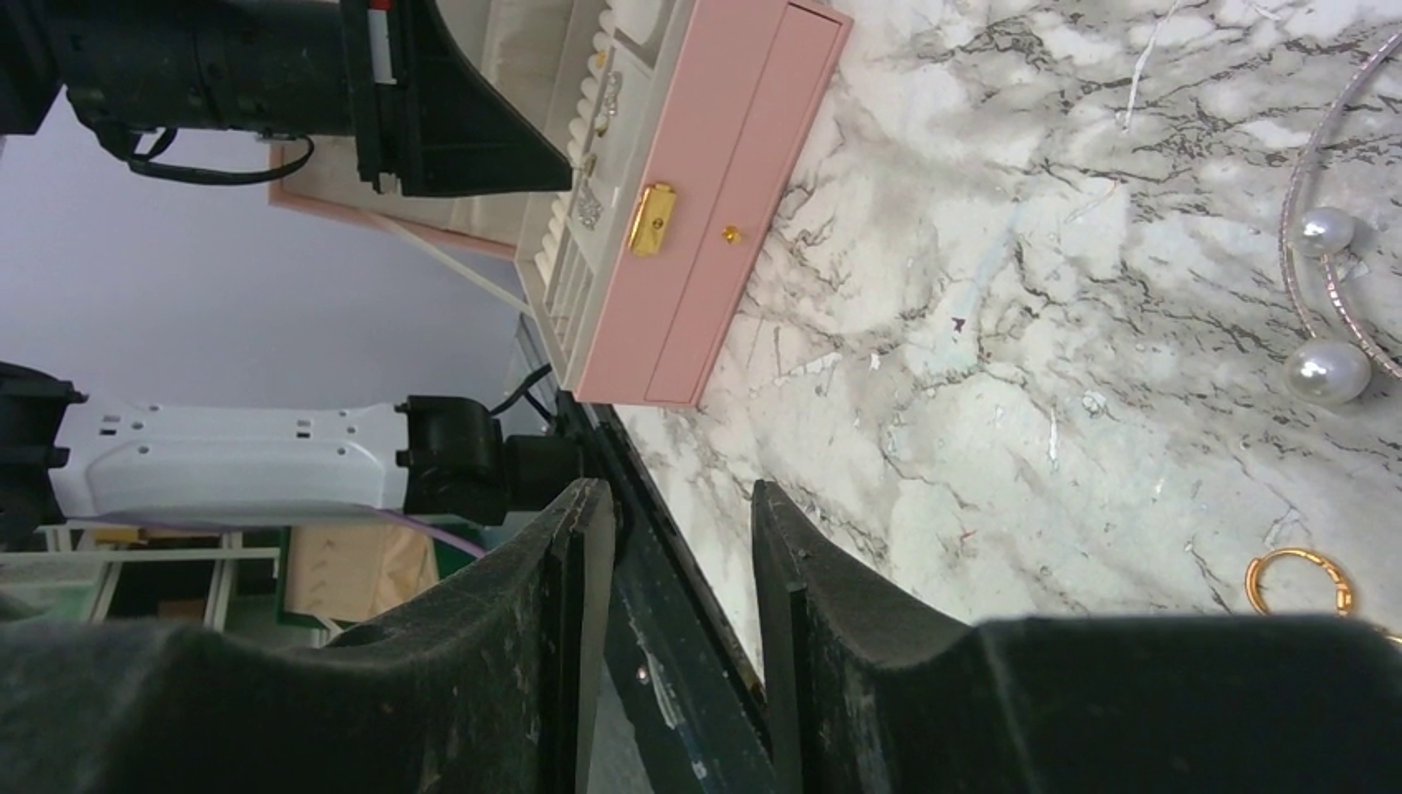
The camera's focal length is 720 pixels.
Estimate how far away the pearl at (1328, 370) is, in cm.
16.1
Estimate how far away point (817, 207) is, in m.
0.349
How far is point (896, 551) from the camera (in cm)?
29.0
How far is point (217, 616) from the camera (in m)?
2.305
